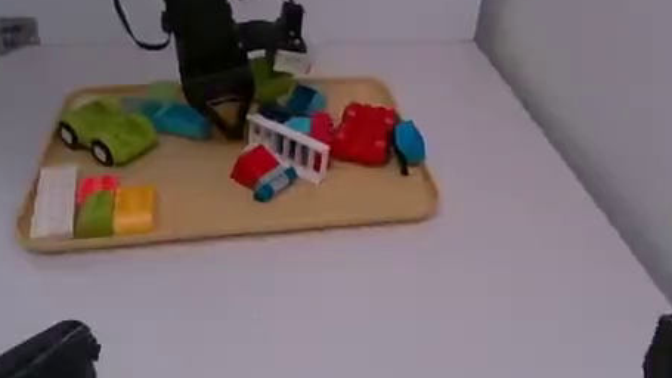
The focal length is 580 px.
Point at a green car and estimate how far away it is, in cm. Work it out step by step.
Location: (118, 138)
Opposite edges: (67, 110), (146, 151)
Span in the image = √((146 - 67)² + (151 - 110)²) = 89 px
Actual span ≈ 9.3 cm
Distance from the camera = focal length × actual span / span in the image = 580 × 9.3 / 89 = 60.6 cm
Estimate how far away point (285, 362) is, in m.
0.416
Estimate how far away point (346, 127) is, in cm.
62.2
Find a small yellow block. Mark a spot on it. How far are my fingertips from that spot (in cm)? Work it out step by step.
Where the fingertips would meet: pixel (375, 350), depth ≈ 9.5 cm
Small yellow block: pixel (135, 208), depth ≈ 50.2 cm
Forward = object depth - fingertip depth = 50.2 - 9.5 = 40.7 cm
Right of the fingertips ≈ -20.6 cm
Down from the fingertips ≈ 2.7 cm
Straight-line distance = √(forward² + right² + down²) = √(40.7² + (-20.6)² + 2.7²) = 45.7 cm
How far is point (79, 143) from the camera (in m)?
0.586
